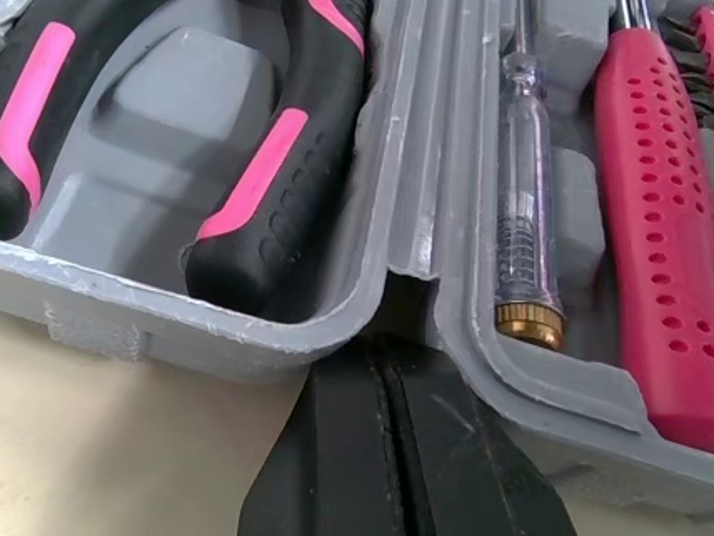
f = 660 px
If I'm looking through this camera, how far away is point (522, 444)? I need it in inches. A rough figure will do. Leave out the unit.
3
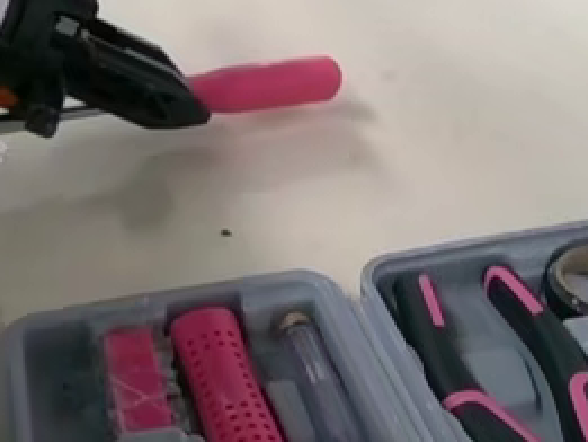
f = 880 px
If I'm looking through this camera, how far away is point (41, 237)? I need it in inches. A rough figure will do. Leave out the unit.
14
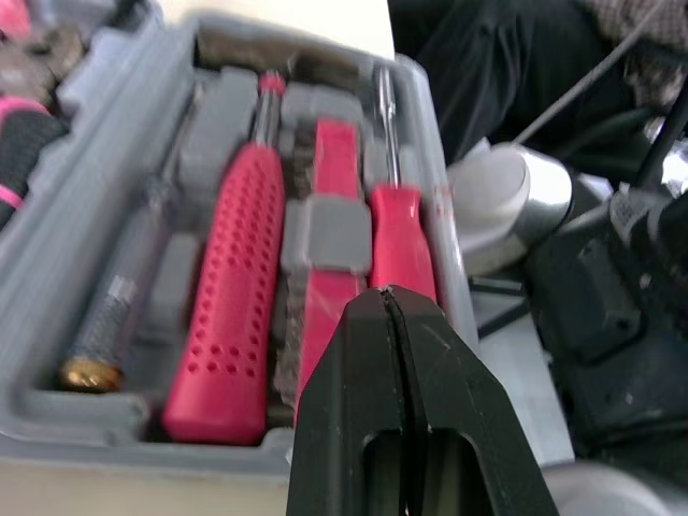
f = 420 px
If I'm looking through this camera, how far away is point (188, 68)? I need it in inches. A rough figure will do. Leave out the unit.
7
